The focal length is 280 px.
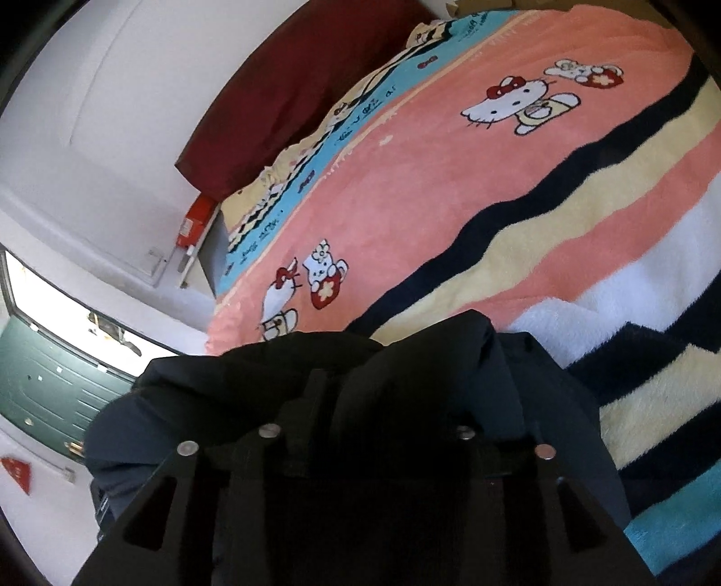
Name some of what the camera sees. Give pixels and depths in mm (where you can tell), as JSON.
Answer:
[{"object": "window", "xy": [59, 316]}, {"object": "red box", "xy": [196, 221], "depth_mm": 1197}]

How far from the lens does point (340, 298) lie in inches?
15.00

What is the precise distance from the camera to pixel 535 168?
0.727 ft

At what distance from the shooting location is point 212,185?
1.212 meters

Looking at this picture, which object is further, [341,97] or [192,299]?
[192,299]

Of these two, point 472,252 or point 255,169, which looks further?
point 255,169

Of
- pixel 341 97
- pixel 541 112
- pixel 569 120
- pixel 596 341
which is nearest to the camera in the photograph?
pixel 596 341

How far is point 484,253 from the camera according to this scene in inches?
9.02

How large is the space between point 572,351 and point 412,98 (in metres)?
0.664

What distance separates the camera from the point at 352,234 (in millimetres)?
424

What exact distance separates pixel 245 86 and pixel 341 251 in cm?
117.8

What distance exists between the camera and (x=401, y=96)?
579mm

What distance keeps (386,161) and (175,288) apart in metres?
1.239

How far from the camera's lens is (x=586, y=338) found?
133 millimetres

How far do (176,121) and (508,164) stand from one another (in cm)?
163.8

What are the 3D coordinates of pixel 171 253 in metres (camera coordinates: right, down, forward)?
(-1.050, -0.286, 1.208)

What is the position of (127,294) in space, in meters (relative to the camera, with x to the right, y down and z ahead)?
(-1.105, -0.058, 0.931)

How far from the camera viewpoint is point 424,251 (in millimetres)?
297
